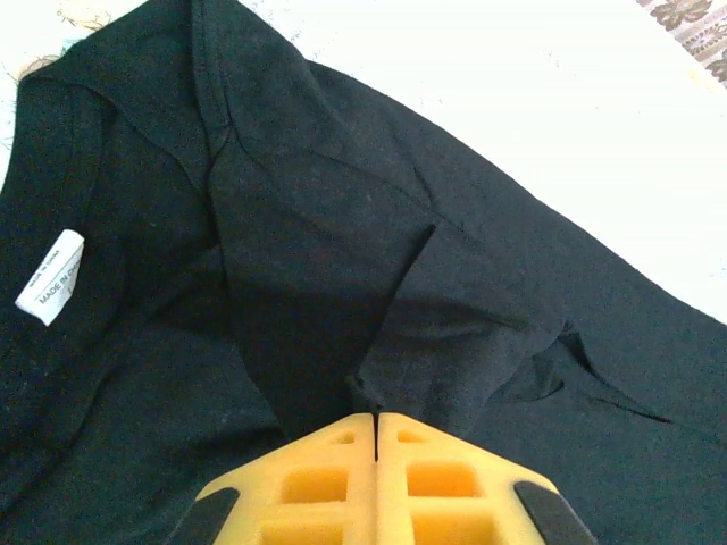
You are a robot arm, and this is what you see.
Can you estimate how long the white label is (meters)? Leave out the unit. 0.034
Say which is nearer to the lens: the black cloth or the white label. white label
